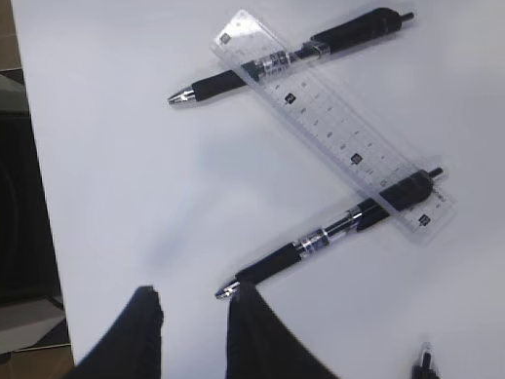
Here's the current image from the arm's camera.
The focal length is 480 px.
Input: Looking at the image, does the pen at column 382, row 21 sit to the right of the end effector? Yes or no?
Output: yes
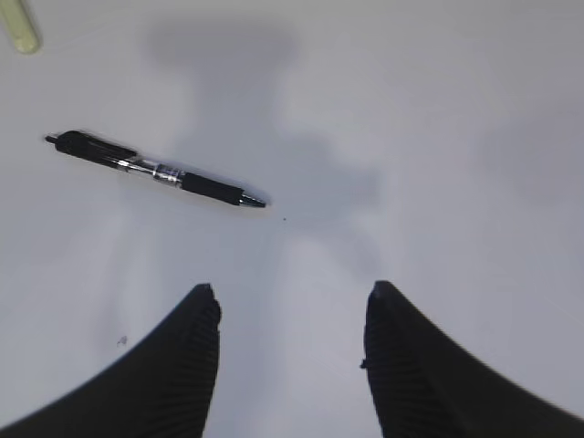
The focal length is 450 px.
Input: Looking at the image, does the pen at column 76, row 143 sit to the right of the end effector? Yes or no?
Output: no
